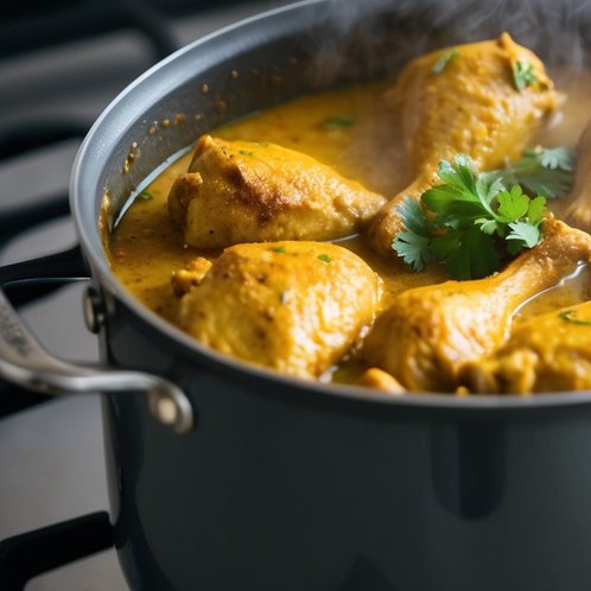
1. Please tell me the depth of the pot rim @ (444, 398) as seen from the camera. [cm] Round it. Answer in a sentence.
From where the picture was taken, the pot rim @ (444, 398) is about 76 cm away.
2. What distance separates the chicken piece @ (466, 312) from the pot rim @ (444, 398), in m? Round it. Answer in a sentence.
As the crow flies, the chicken piece @ (466, 312) to the pot rim @ (444, 398) is 0.09 m.
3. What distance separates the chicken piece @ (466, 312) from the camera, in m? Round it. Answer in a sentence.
Looking through the camera, the chicken piece @ (466, 312) is about 0.85 m away.
